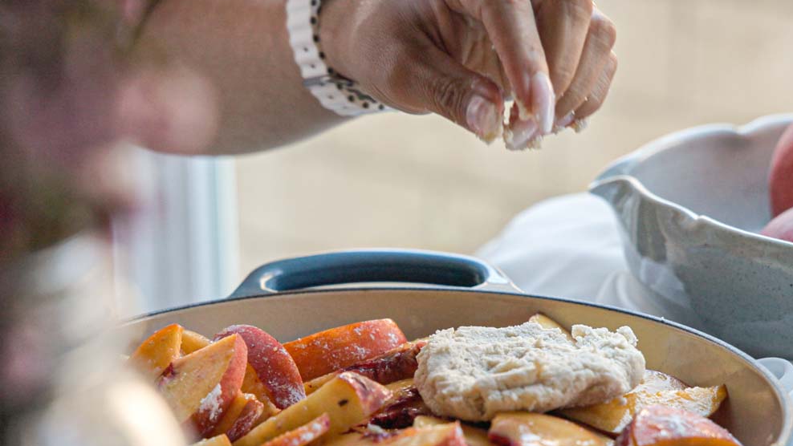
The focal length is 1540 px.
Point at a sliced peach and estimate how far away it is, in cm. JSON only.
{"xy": [647, 396], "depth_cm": 70.7}
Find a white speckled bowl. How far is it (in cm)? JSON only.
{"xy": [719, 241], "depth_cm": 81.1}
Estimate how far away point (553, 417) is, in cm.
66.5
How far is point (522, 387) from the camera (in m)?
0.669
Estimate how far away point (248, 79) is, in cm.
114.9
